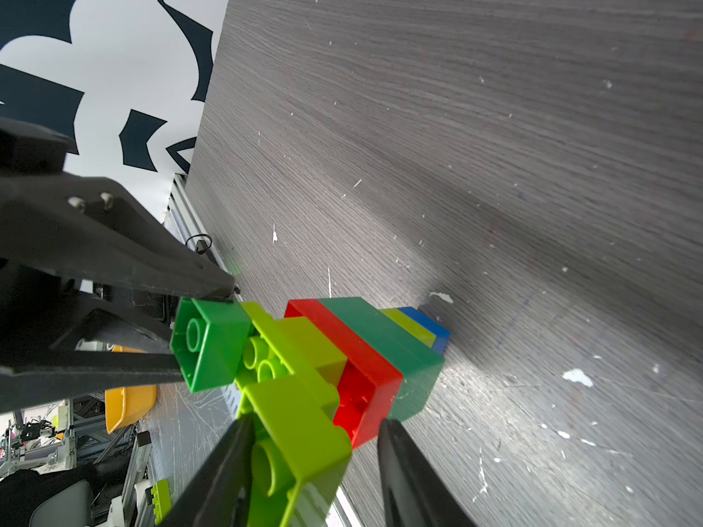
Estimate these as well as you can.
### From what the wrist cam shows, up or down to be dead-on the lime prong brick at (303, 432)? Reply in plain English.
In the picture, up.

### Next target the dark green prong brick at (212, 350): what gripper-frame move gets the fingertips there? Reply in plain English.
Shift 4.4 centimeters left, 0.6 centimeters up and 2.8 centimeters forward.

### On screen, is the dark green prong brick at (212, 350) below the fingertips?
No.

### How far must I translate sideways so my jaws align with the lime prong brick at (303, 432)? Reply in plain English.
Approximately 0.6 centimeters left.

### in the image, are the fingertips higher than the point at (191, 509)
Yes.

